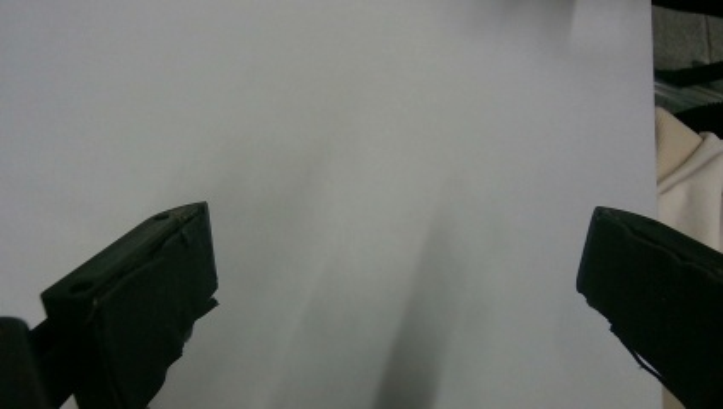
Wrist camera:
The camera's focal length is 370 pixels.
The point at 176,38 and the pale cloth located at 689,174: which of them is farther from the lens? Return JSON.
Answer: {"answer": "pale cloth located at 689,174"}
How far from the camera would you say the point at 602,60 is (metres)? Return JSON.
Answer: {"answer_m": 0.228}
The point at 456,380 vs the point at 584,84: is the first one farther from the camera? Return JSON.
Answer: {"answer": false}
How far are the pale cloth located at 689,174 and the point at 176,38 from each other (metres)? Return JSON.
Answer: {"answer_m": 0.318}
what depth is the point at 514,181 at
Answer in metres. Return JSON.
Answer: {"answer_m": 0.181}
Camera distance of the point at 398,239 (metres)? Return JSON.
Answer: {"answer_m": 0.161}
